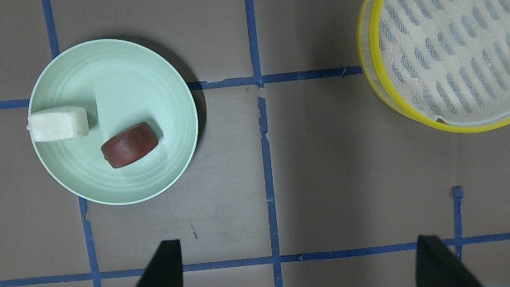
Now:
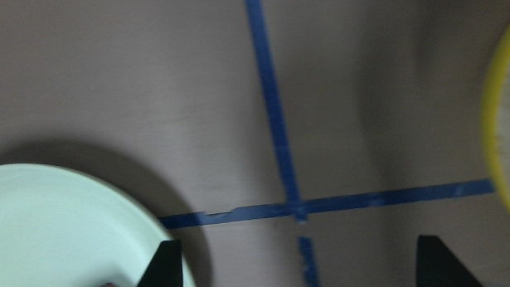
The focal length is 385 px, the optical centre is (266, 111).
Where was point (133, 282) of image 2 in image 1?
[160, 122]
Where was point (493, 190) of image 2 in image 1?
[362, 71]
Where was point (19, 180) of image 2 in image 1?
[103, 52]
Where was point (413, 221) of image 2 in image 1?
[320, 89]
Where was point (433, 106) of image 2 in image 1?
[331, 25]
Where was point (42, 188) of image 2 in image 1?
[113, 60]
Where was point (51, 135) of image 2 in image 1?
[121, 31]
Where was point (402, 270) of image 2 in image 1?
[314, 119]
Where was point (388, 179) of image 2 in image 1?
[307, 64]
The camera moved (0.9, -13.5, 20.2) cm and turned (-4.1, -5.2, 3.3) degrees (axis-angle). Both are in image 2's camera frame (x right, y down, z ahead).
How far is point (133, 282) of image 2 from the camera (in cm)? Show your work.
Match in image 1: (160, 122)
Lens distortion: small
Corrected for the turn = (160, 122) rotated by (4.1, 5.2, -3.3) degrees = (197, 99)
Disparity in y = 99 − 282 = -183 px
Pixels from centre = 99 − 111 = -12 px
Depth = (focal length × move down − pixels from centre × move ahead) ÷ disparity = (385 × (-13.5) − (-12) × 20.2) ÷ (-183) = (-5197.5 − (-242.4)) ÷ (-183) = -4955.1 ÷ (-183) = 27.1 cm
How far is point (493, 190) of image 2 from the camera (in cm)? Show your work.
Match in image 1: (362, 71)
Lens distortion: small
Corrected for the turn = (362, 71) rotated by (4.1, 5.2, -3.3) degrees = (398, 35)
Disparity in y = 35 − 190 = -155 px
Pixels from centre = 35 − 111 = -76 px
Depth = (focal length × move down − pixels from centre × move ahead) ÷ disparity = (385 × (-13.5) − (-76) × 20.2) ÷ (-155) = (-5197.5 − (-1535.2)) ÷ (-155) = -3662.3 ÷ (-155) = 23.6 cm
